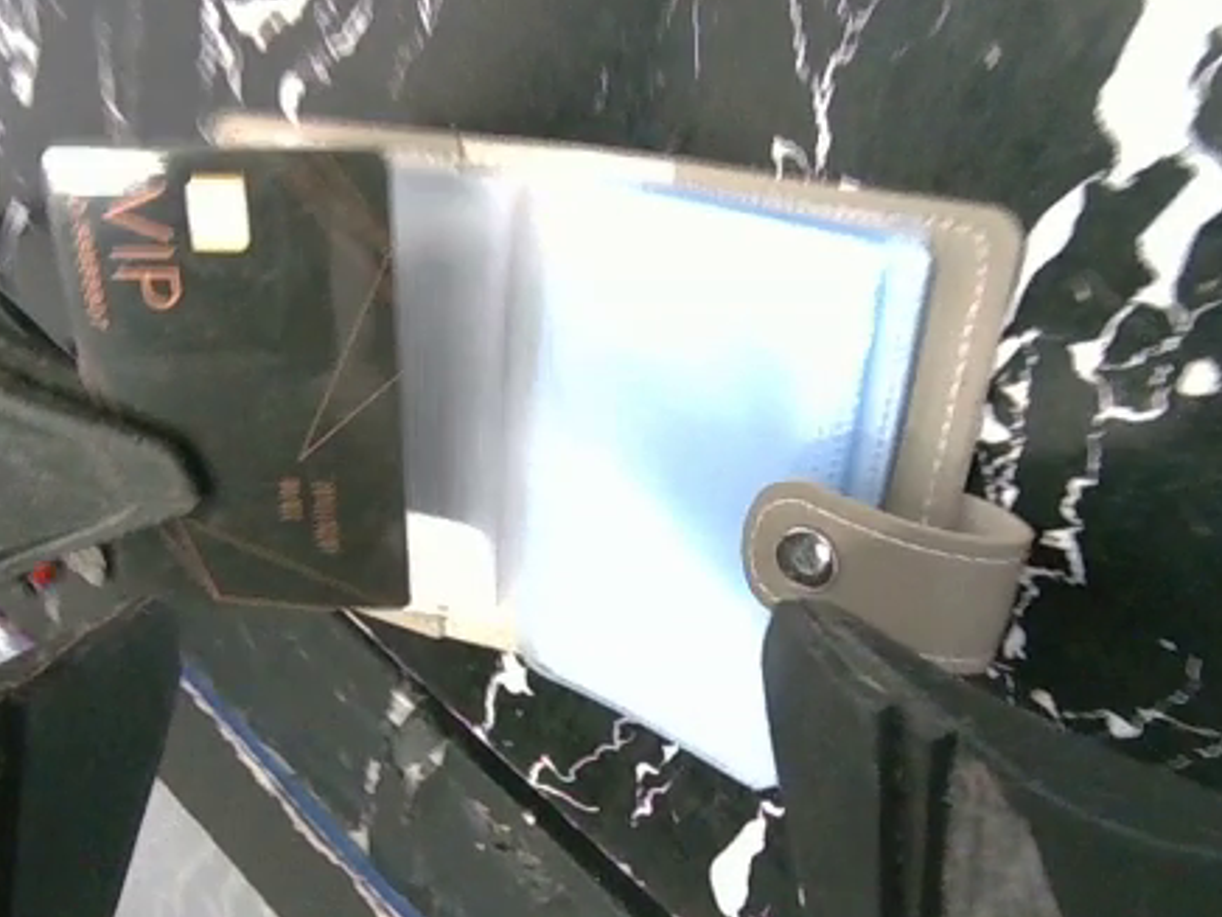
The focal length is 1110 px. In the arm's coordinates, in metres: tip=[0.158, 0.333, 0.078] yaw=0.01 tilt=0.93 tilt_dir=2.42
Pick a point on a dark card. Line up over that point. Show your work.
Dark card: at (231, 287)
Spot straight below the gripper: (700, 523)
Offset right in the image ≈ -0.058 m
Offset up in the image ≈ 0.039 m
Image right, in the arm's axes = (cos(yaw), sin(yaw)) = (cos(0.01), sin(0.01)) = (1.000, 0.010)
Image up, in the arm's axes = (-sin(yaw), cos(yaw)) = (-0.010, 1.000)
Move = offset right × image right + offset up × image up = -0.058 × (1.000, 0.010) + 0.039 × (-0.010, 1.000) = (-0.058, 0.038) m
Goal = tip + move = (0.158, 0.333) + (-0.058, 0.038) = (0.100, 0.371) m
Length of the move = √((-0.058)² + 0.038²) = 0.069 m
Lined up to begin with (within 0.02 m)? 0.069 ≥ 0.02, so no
